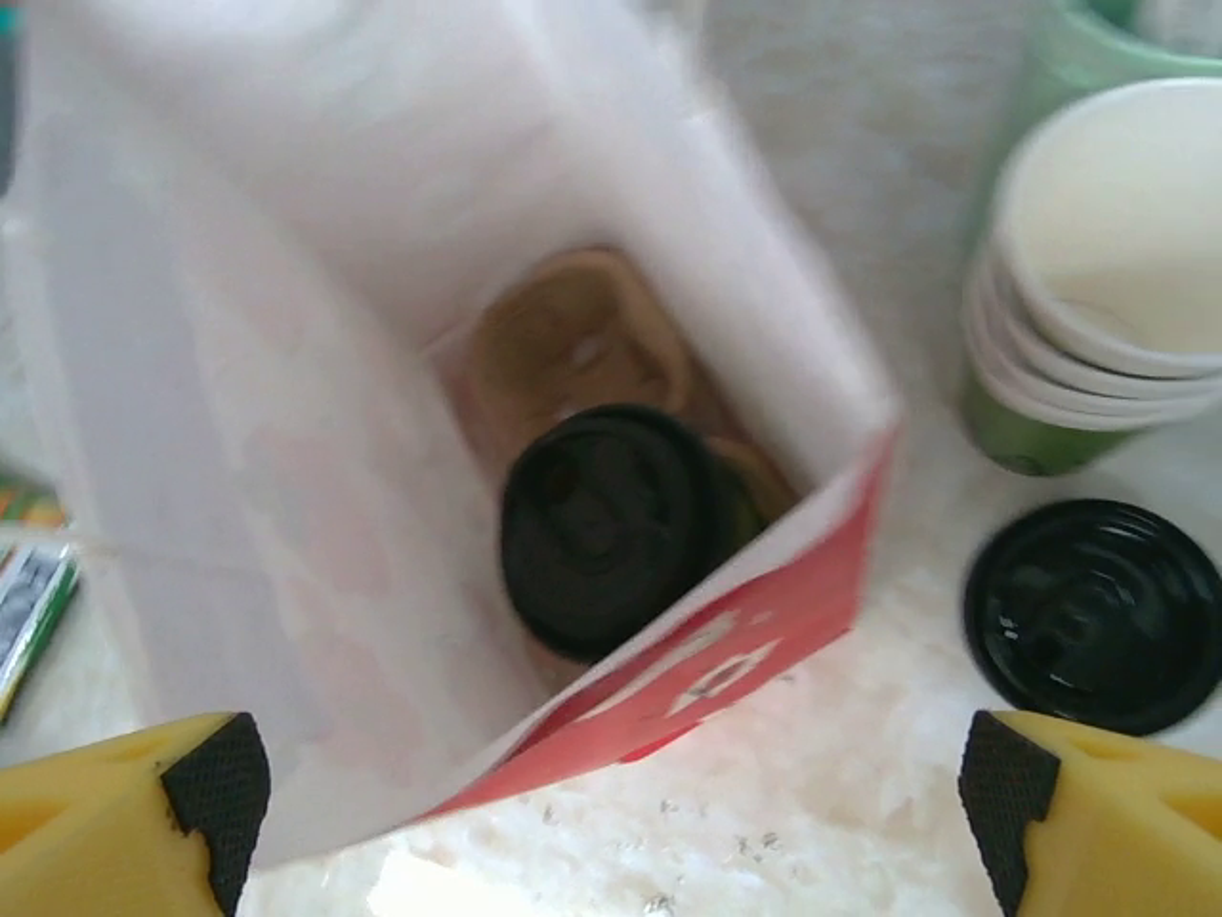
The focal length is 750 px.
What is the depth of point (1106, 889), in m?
0.07
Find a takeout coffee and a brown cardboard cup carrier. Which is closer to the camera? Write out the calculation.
Takeout coffee: pixel (611, 528), depth ≈ 23.6 cm
Brown cardboard cup carrier: pixel (573, 341), depth ≈ 37.3 cm
Comparison: 23.6 < 37.3
Closer to the camera: takeout coffee
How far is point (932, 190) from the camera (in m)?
0.39
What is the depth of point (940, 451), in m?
0.35
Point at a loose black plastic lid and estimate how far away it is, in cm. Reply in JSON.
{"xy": [1089, 610], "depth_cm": 29.6}
